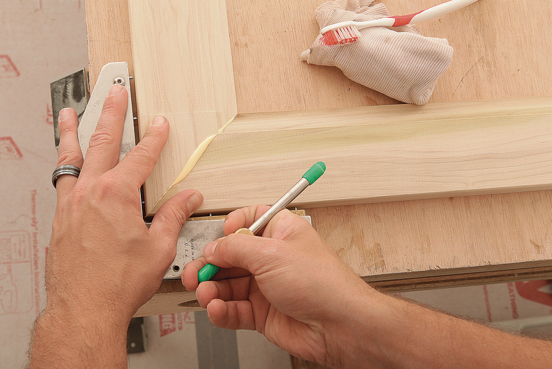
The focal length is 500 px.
<question>Check whether the width of the brush bristle is under 1 inch. Return a boolean.</question>
<answer>true</answer>
<question>How much distance separates the camera from the green handled tool at (270,213)? No need to be exact.</question>
<answer>~15 inches</answer>
